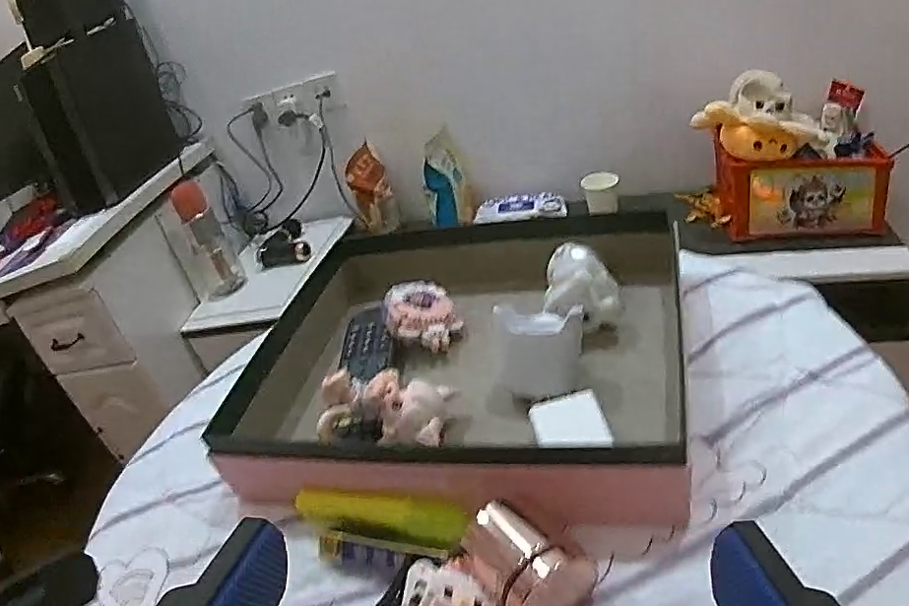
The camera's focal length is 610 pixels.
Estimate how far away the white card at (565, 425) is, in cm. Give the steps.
Real size ≈ 3.9 cm
Opposite edges: (535, 434), (603, 416)
Size in the image = sqrt((603 - 535)^2 + (434 - 416)^2) = 70 px
Distance from the camera = focal length * real size / size in the image = 610 * 3.9 / 70 = 34.0 cm
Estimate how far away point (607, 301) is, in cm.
40.5
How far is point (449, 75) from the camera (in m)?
1.163
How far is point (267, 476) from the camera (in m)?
0.344
